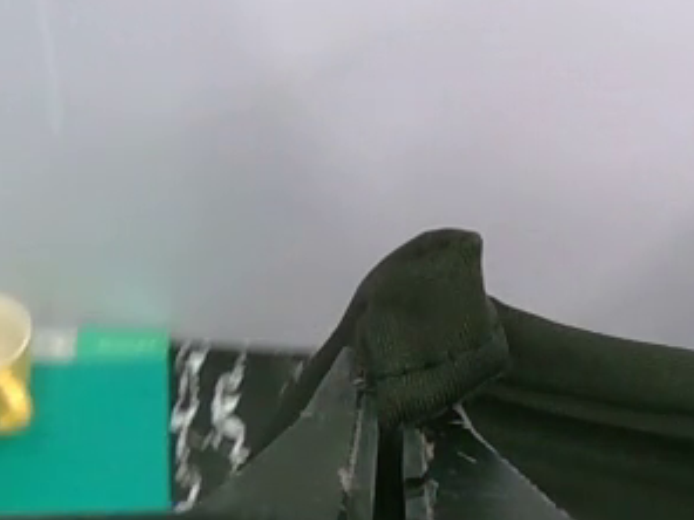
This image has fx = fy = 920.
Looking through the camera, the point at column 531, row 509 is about 8.3 centimetres away.
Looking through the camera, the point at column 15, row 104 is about 73.2 centimetres away.
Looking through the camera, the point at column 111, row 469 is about 78.6 centimetres away.
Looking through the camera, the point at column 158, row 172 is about 79.3 centimetres away.
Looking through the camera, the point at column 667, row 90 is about 80.8 centimetres away.
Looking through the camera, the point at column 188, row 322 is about 91.4 centimetres away.
